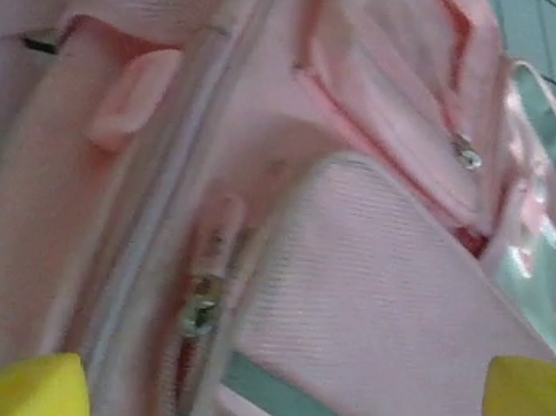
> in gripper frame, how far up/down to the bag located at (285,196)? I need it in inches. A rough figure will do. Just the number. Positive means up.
-1
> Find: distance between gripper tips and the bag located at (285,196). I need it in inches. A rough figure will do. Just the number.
4
